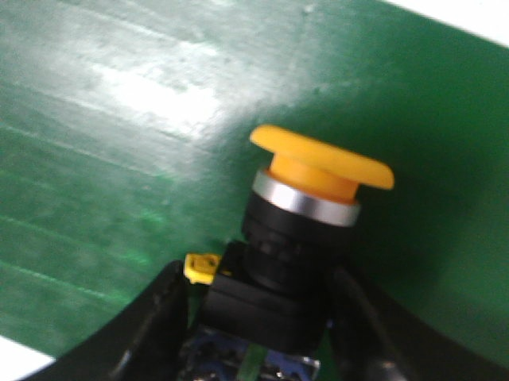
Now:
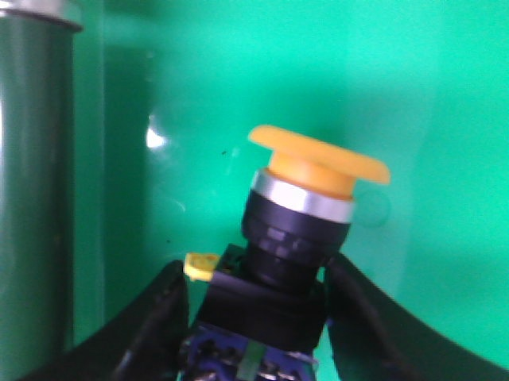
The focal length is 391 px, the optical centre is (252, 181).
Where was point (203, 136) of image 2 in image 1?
out of view
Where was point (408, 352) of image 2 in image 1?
on the gripper
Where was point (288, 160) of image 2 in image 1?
moved
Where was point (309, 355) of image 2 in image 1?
on the gripper
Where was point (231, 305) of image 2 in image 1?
moved
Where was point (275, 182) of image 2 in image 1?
moved
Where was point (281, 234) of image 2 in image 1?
moved
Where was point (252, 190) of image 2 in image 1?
moved
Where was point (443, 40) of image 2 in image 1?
out of view
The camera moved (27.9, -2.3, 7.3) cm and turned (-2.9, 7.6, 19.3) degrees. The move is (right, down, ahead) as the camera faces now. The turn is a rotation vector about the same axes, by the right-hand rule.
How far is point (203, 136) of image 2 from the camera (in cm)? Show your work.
In image 1: out of view, so can't triangulate
Depth by eye ≈ 15.0 cm
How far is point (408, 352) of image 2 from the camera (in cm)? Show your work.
In image 1: it moves with the camera, so can't triangulate
Depth by eye ≈ 6.8 cm
